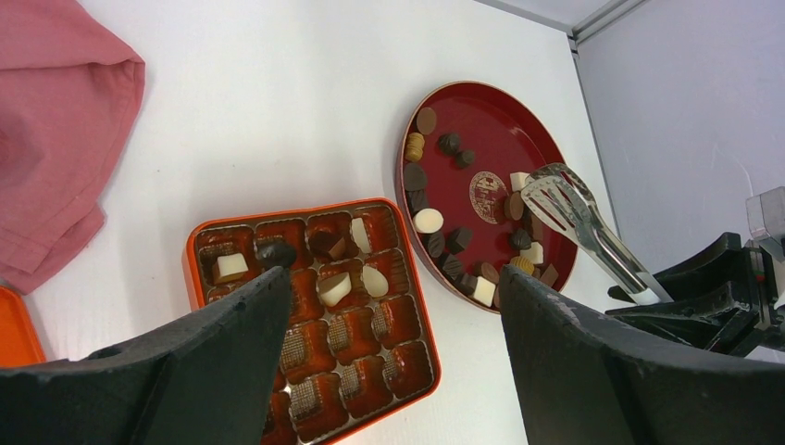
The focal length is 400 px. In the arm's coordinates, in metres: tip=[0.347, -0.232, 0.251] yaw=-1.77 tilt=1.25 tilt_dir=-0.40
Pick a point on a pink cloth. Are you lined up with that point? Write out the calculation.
Pink cloth: at (72, 71)
Where the gripper would land if lowered straight down: (255, 318)
Offset right in the image ~ -0.151 m
Offset up in the image ~ 0.159 m
Image right, in the arm's axes = (cos(yaw), sin(yaw)) = (cos(-1.77), sin(-1.77)) = (-0.198, -0.980)
Image up, in the arm's axes = (-sin(yaw), cos(yaw)) = (0.980, -0.198)
Move = offset right * image right + offset up * image up = -0.151 * (-0.198, -0.980) + 0.159 * (0.980, -0.198) = (0.186, 0.116) m
Goal = tip + move = (0.347, -0.232) + (0.186, 0.116) = (0.533, -0.116) m
Length of the move = sqrt(0.186**2 + 0.116**2) = 0.219 m
Lined up (within 0.02 m)? 0.219 >= 0.02, so no
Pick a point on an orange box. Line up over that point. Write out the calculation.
Orange box: at (358, 366)
Where the gripper would land if lowered straight down: (255, 318)
Offset right in the image ~ 0.082 m
Offset up in the image ~ -0.041 m
Image right, in the arm's axes = (cos(yaw), sin(yaw)) = (cos(-1.77), sin(-1.77)) = (-0.198, -0.980)
Image up, in the arm's axes = (-sin(yaw), cos(yaw)) = (0.980, -0.198)
Move = offset right * image right + offset up * image up = 0.082 * (-0.198, -0.980) + (-0.041) * (0.980, -0.198) = (-0.056, -0.072) m
Goal = tip + move = (0.347, -0.232) + (-0.056, -0.072) = (0.291, -0.304) m
Length of the move = sqrt((-0.056)**2 + (-0.072)**2) = 0.091 m
Lined up before the move (within 0.02 m)? 0.091 >= 0.02, so no
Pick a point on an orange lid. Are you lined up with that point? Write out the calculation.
Orange lid: at (20, 347)
Where the gripper would land if lowered straight down: (255, 318)
Offset right in the image ~ -0.148 m
Offset up in the image ~ -0.024 m
Image right, in the arm's axes = (cos(yaw), sin(yaw)) = (cos(-1.77), sin(-1.77)) = (-0.198, -0.980)
Image up, in the arm's axes = (-sin(yaw), cos(yaw)) = (0.980, -0.198)
Move = offset right * image right + offset up * image up = -0.148 * (-0.198, -0.980) + (-0.024) * (0.980, -0.198) = (0.006, 0.150) m
Goal = tip + move = (0.347, -0.232) + (0.006, 0.150) = (0.353, -0.082) m
Length of the move = sqrt(0.006**2 + 0.150**2) = 0.150 m
Lined up (within 0.02 m)? 0.150 >= 0.02, so no
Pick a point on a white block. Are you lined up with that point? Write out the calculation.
White block: at (486, 287)
Where the gripper would land if lowered straight down: (255, 318)
Offset right in the image ~ 0.248 m
Offset up in the image ~ 0.041 m
Image right, in the arm's axes = (cos(yaw), sin(yaw)) = (cos(-1.77), sin(-1.77)) = (-0.198, -0.980)
Image up, in the arm's axes = (-sin(yaw), cos(yaw)) = (0.980, -0.198)
Move = offset right * image right + offset up * image up = 0.248 * (-0.198, -0.980) + 0.041 * (0.980, -0.198) = (-0.009, -0.251) m
Goal = tip + move = (0.347, -0.232) + (-0.009, -0.251) = (0.338, -0.483) m
Length of the move = sqrt((-0.009)**2 + (-0.251)**2) = 0.251 m
Lined up (within 0.02 m)? 0.251 >= 0.02, so no
